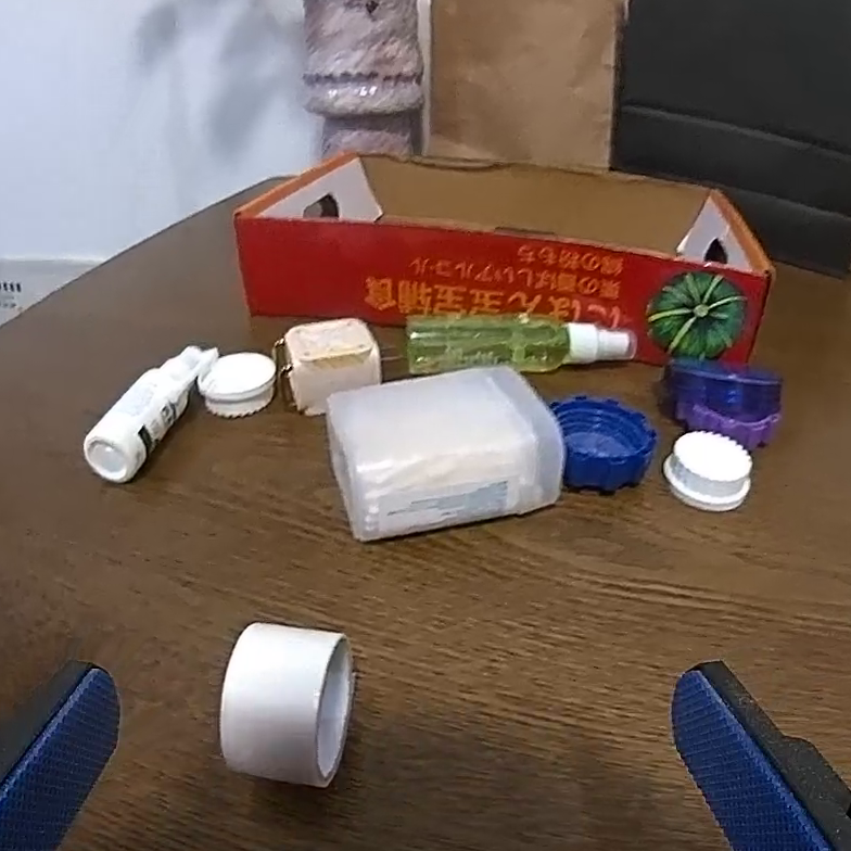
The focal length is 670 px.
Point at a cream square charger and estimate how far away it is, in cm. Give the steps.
Position in the image: (329, 366)
Edge pixels: (286, 372), (380, 359)
Size in the image = √((380 − 286)² + (372 − 359)²) = 95 px
Physical size ≈ 4.6 cm
Depth = focal length × physical size ÷ size in the image = 670 × 4.6 ÷ 95 = 32.4 cm
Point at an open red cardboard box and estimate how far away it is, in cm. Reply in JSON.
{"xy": [495, 277], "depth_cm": 36.9}
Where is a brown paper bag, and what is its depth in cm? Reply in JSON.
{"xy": [524, 65], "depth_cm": 58.7}
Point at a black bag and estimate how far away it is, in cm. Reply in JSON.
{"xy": [752, 81], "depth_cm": 47.8}
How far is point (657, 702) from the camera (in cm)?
19.7
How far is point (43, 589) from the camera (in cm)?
23.8
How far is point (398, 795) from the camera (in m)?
0.176
